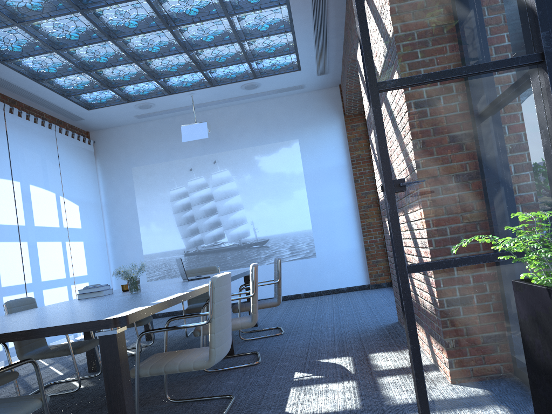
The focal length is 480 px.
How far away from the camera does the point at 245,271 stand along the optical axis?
19.3 ft

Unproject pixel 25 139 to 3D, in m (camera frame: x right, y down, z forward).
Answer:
(-3.96, -1.36, 7.54)

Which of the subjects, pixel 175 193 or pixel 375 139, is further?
pixel 175 193

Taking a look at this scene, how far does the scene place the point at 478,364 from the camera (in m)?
2.09

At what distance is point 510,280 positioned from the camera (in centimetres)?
209

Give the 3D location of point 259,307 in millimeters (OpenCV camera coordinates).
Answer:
(-197, 977, 5726)

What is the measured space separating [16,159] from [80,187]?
1807 millimetres

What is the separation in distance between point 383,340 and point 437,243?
2.75 metres

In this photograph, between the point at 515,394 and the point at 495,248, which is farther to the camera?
the point at 515,394

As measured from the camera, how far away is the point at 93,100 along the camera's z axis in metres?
8.21

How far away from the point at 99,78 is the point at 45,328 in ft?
19.1

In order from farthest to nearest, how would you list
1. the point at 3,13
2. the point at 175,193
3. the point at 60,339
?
1. the point at 175,193
2. the point at 60,339
3. the point at 3,13

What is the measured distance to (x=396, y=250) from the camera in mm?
2107

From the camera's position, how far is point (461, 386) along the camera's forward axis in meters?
2.09

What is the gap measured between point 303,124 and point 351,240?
248 cm

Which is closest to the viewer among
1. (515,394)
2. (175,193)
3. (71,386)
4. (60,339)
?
(515,394)

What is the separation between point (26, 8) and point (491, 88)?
5.11 metres

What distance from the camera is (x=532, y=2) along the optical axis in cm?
209

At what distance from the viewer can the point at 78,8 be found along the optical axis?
5.33m

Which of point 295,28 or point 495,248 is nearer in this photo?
point 495,248

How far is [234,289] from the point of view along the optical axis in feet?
31.1

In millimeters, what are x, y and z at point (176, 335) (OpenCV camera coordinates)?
(-1457, 1596, 6998)

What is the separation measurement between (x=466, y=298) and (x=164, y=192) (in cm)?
826
